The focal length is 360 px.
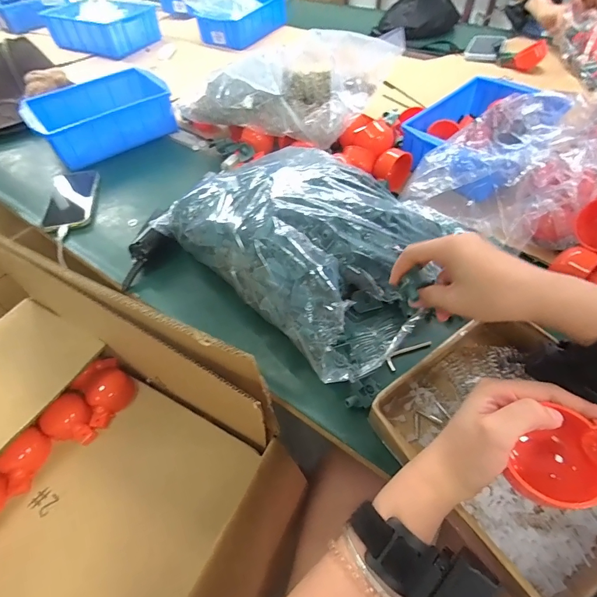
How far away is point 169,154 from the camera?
2.277 feet

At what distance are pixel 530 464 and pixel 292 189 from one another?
0.343 m

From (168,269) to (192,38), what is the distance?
0.951 m

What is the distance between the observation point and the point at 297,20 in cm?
119.4

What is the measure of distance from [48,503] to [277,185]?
50.3 centimetres

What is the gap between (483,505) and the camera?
0.973ft

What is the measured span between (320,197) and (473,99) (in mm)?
472

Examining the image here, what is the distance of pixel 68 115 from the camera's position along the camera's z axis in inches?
28.23

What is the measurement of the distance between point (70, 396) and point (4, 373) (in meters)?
0.120

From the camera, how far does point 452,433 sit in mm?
253

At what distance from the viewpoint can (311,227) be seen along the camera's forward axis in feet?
1.337

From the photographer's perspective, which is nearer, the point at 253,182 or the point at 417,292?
the point at 417,292

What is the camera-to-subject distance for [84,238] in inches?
21.79

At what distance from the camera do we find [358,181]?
17.87 inches

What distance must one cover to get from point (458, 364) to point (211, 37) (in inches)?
45.91

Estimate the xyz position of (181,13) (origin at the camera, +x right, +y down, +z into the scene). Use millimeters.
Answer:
(-395, -959, 1197)

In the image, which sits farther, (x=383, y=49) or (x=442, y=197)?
(x=383, y=49)

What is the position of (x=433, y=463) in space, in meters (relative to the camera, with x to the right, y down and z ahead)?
(0.095, 0.116, 0.250)

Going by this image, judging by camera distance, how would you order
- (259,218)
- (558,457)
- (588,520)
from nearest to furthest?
(558,457), (588,520), (259,218)

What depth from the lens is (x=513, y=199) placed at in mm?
413

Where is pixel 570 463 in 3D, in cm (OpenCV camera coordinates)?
(18.4, 11.2, 24.1)

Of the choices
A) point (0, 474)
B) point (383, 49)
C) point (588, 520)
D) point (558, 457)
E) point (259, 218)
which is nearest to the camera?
point (558, 457)

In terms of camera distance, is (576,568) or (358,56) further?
(358,56)
